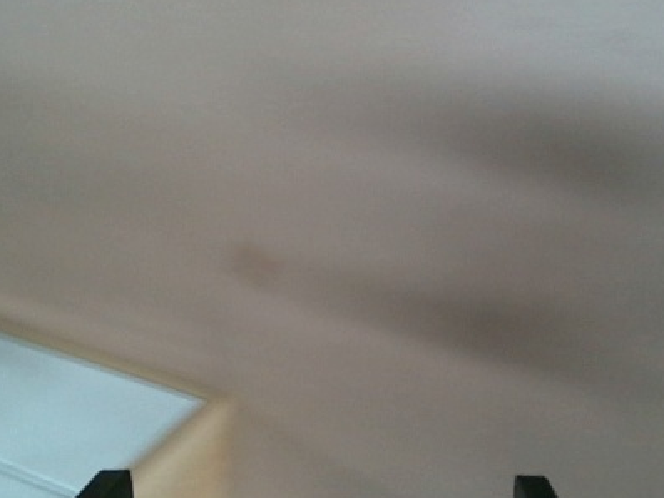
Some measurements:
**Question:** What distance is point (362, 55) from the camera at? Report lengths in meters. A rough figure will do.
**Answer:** Maybe 0.32m.

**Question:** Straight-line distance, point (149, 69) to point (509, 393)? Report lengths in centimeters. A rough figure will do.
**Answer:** It's about 26cm.

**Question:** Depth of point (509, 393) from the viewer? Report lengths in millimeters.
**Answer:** I'd say 338mm.

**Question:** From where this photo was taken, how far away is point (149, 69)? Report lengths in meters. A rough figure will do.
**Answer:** Roughly 0.37m from the viewpoint.

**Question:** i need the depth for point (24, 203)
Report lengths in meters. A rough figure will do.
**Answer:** About 0.43m from the camera.

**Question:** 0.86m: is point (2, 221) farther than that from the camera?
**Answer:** no

